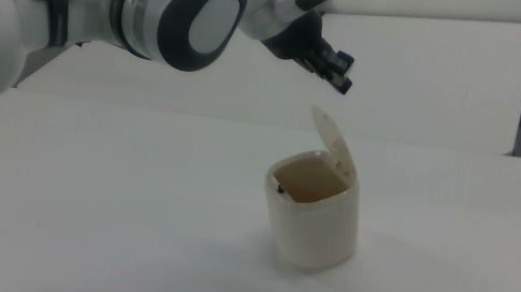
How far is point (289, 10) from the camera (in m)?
0.726
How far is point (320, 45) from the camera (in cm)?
79.0
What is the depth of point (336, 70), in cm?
79.3
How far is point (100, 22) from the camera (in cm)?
73.0
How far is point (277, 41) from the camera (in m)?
0.768
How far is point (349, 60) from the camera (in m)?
0.795
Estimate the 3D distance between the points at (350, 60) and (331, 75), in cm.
6.2
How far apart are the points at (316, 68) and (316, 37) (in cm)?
5.7
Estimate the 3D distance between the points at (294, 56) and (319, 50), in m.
0.031
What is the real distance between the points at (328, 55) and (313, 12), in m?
0.057
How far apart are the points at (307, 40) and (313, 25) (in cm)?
1.9
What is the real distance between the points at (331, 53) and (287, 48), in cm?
5.9
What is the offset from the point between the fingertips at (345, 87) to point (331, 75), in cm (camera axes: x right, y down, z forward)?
-2.7, -1.1, -4.2
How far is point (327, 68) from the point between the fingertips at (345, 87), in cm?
6.9
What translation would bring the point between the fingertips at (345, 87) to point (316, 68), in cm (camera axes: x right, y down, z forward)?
-5.1, -1.8, -6.9
